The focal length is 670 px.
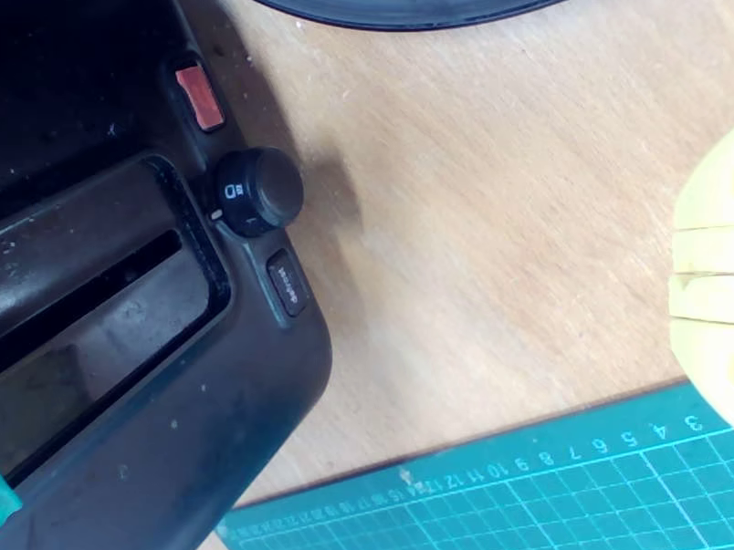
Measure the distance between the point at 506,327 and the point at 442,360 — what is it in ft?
0.143

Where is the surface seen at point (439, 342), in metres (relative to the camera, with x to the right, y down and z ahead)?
(0.038, 0.035, 0.351)

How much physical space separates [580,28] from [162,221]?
0.563 ft

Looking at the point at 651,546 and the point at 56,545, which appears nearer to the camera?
the point at 56,545

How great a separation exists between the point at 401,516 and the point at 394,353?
0.400 feet

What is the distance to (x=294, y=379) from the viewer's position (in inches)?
12.38

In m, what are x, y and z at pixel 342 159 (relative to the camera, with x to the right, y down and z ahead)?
(-0.012, -0.057, 0.328)

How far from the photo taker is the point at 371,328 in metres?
0.370

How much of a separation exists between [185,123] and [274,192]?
4.8cm

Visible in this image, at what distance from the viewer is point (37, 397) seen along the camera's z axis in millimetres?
206

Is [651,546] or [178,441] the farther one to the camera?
[651,546]

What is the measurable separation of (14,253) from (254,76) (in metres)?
0.164

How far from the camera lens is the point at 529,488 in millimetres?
361

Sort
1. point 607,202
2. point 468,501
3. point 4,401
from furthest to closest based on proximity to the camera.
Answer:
point 468,501
point 607,202
point 4,401

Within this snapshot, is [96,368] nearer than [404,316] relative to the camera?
Yes

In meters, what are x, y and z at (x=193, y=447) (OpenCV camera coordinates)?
(-0.068, 0.068, 0.255)

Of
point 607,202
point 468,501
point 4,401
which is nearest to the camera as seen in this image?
point 4,401

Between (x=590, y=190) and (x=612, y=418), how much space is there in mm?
110

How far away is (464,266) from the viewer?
0.323 m

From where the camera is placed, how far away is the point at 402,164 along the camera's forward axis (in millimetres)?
315

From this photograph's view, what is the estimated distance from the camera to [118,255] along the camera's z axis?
0.242 m

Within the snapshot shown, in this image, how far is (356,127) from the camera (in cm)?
31.7

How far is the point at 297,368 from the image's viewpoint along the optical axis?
0.318m
